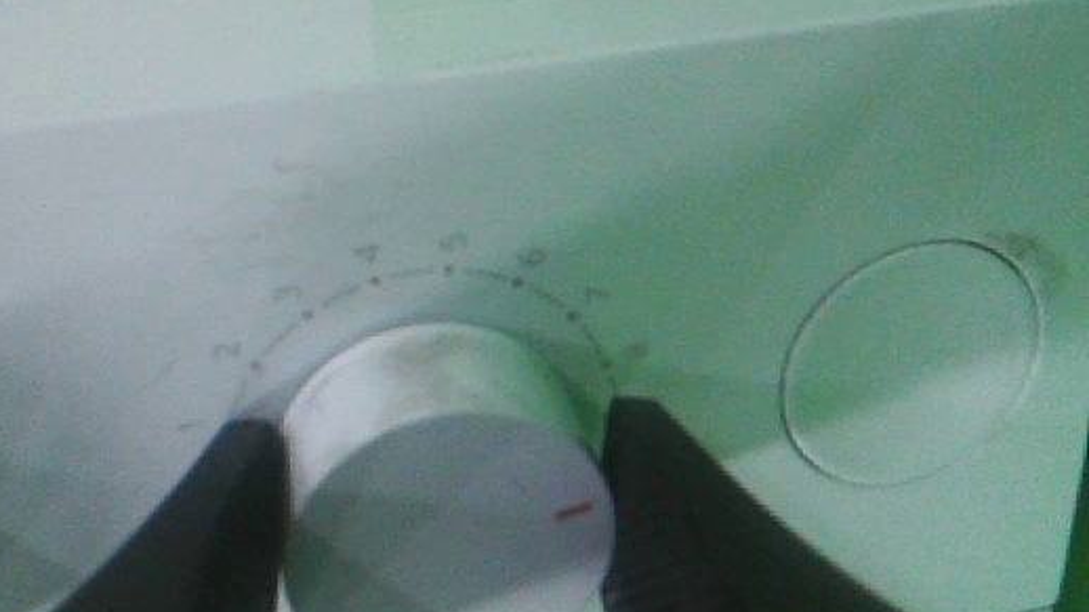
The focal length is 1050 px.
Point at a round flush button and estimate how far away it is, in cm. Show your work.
Location: (911, 358)
Edge pixels: (807, 463), (1009, 260)
Size in the image = √((1009 - 807)² + (463 - 260)²) = 286 px
True size ≈ 3.4 cm
Depth = focal length × true size / size in the image = 1050 × 3.4 / 286 = 12.5 cm
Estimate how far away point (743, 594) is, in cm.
8.1
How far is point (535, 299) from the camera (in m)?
0.117
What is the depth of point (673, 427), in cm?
11.4
